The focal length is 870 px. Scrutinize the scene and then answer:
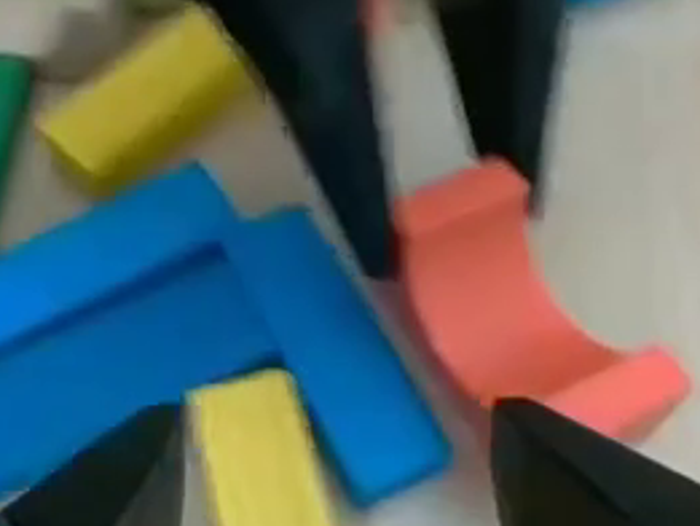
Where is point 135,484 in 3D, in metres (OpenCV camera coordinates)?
(-0.020, 0.021, 0.079)

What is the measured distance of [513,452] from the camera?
0.097 m

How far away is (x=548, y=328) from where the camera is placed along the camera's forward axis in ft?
0.592

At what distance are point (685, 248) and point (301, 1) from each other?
0.443 feet

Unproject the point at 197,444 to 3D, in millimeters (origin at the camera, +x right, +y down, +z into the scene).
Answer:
(-36, 43, 202)

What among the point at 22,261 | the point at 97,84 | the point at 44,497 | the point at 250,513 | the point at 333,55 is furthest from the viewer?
the point at 97,84

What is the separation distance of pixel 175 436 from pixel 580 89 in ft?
0.664

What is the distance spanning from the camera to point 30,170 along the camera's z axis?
0.809ft

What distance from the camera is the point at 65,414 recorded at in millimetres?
196

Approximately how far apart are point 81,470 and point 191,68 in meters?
0.183

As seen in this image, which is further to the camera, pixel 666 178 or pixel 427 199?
pixel 666 178

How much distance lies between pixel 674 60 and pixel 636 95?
0.061 feet

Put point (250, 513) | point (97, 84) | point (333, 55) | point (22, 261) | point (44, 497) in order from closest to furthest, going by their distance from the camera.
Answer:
point (44, 497), point (333, 55), point (250, 513), point (22, 261), point (97, 84)

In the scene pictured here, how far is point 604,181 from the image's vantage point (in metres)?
0.249

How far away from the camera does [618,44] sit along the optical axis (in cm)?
27.5

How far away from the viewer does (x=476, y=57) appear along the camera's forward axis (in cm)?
19.1

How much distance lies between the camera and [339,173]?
0.566 feet

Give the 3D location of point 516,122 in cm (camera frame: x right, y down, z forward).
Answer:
(3.3, -2.9, 18.4)

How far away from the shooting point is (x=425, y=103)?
26.2 cm

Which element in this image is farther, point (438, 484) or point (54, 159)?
point (54, 159)

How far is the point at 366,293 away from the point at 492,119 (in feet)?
0.193

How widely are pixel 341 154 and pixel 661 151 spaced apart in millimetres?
123

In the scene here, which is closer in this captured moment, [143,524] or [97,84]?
[143,524]
